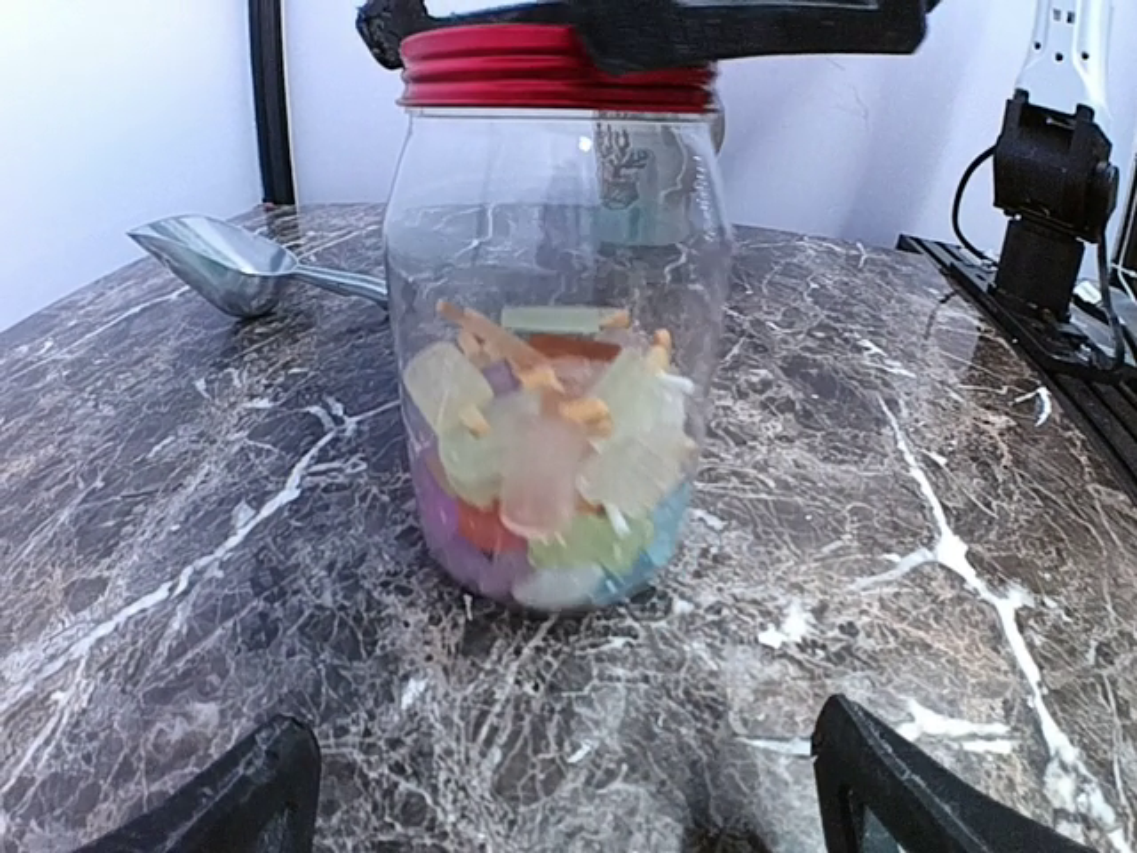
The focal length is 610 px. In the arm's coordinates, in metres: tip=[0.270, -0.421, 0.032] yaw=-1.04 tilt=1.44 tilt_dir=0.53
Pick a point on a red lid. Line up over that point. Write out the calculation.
Red lid: pixel (530, 66)
Going straight down, the gripper lands at: (565, 807)
Offset right in the picture ~ -0.007 m
Offset up in the picture ~ 0.048 m
Picture right, in the arm's axes = (cos(yaw), sin(yaw)) = (cos(-1.04), sin(-1.04)) = (0.506, -0.862)
Picture up, in the arm's axes = (-sin(yaw), cos(yaw)) = (0.862, 0.506)
Move = offset right * picture right + offset up * picture up = -0.007 * (0.506, -0.862) + 0.048 * (0.862, 0.506) = (0.038, 0.030) m
New position = tip + move = (0.270, -0.421) + (0.038, 0.030) = (0.308, -0.391) m
Distance to move = sqrt(0.038**2 + 0.030**2) = 0.048 m
Lined up before moving (within 0.02 m)? 0.048 >= 0.02, so no
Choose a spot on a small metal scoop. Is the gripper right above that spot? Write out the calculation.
Small metal scoop: pixel (242, 271)
Going straight down, the gripper lands at: (565, 807)
Offset right in the picture ~ -0.171 m
Offset up in the picture ~ 0.240 m
Picture right, in the arm's axes = (cos(yaw), sin(yaw)) = (cos(-1.04), sin(-1.04)) = (0.506, -0.862)
Picture up, in the arm's axes = (-sin(yaw), cos(yaw)) = (0.862, 0.506)
Move = offset right * picture right + offset up * picture up = -0.171 * (0.506, -0.862) + 0.240 * (0.862, 0.506) = (0.120, 0.269) m
New position = tip + move = (0.270, -0.421) + (0.120, 0.269) = (0.390, -0.152) m
Distance to move = sqrt(0.120**2 + 0.269**2) = 0.295 m
Lined up (within 0.02 m)? 0.295 >= 0.02, so no
